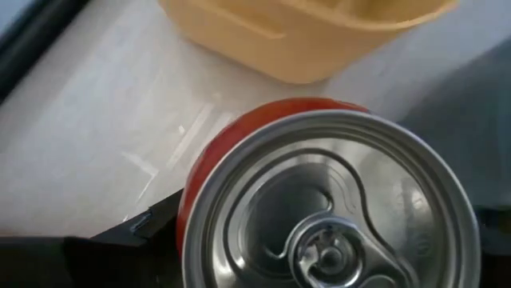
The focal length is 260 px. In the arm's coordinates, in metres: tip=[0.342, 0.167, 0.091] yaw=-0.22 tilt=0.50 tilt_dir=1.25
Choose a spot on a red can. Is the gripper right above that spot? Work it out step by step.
Red can: pixel (320, 199)
Where the gripper would land: (281, 191)
Offset right in the picture ≈ 0.003 m
Offset up in the picture ≈ -0.001 m
Picture right, in the arm's axes = (cos(yaw), sin(yaw)) = (cos(-0.22), sin(-0.22)) = (0.976, -0.218)
Picture up, in the arm's axes = (-sin(yaw), cos(yaw)) = (0.218, 0.976)
Move = offset right × picture right + offset up × picture up = 0.003 × (0.976, -0.218) + (-0.001) × (0.218, 0.976) = (0.003, -0.002) m
New position = tip + move = (0.342, 0.167) + (0.003, -0.002) = (0.345, 0.165) m
Length of the move = √(0.003² + (-0.002)²) = 0.004 m
Lined up (within 0.02 m)? 0.004 < 0.02, so yes
